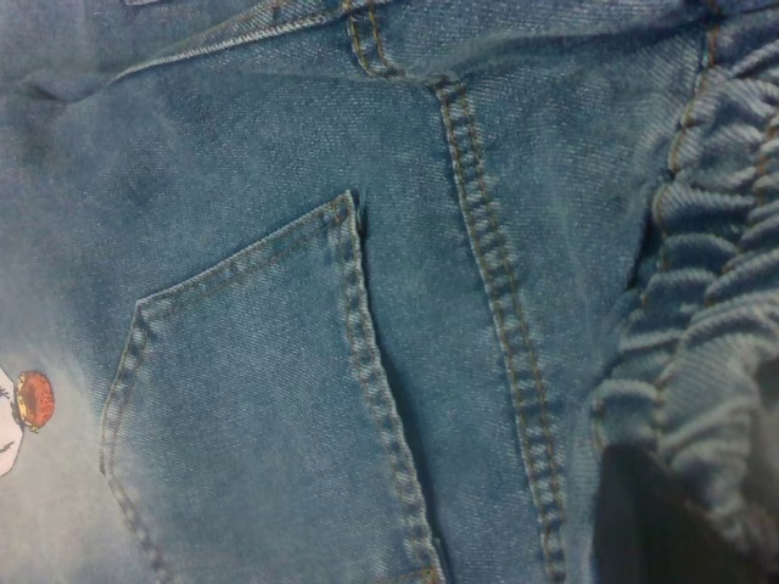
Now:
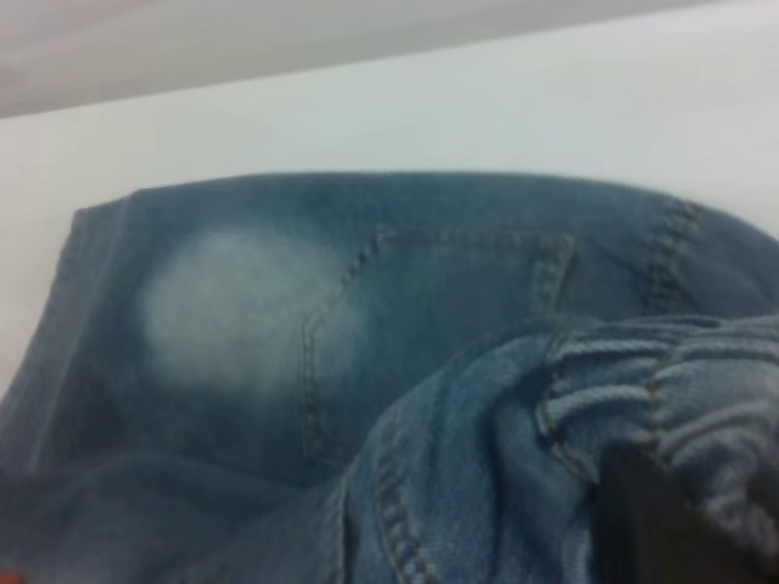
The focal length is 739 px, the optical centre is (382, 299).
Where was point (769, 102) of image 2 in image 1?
out of view
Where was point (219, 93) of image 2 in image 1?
out of view
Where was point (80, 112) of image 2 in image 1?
out of view
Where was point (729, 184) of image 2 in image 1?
out of view
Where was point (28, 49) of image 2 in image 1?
out of view
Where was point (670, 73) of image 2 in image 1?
out of view
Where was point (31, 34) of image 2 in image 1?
out of view
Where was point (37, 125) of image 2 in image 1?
out of view
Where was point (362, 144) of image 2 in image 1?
out of view
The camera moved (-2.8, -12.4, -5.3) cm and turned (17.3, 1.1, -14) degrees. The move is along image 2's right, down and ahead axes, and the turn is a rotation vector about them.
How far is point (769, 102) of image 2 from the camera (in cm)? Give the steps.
Match in image 1: out of view, so can't triangulate
Depth ≈ 33.4 cm
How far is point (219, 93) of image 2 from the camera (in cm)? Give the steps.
Match in image 1: out of view, so can't triangulate
Depth ≈ 59.0 cm
